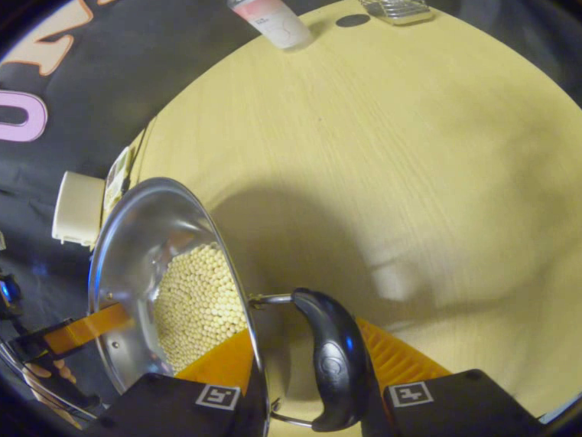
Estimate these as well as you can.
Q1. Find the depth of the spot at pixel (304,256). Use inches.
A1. ~8.7 inches

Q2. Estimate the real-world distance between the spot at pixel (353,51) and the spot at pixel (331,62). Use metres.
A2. ~0.035 metres

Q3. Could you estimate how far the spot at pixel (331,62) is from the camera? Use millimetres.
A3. ~252 millimetres

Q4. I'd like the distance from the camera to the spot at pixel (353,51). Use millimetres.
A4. ~238 millimetres

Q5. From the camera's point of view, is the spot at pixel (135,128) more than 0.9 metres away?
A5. No

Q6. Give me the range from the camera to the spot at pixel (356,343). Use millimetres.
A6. ~92 millimetres

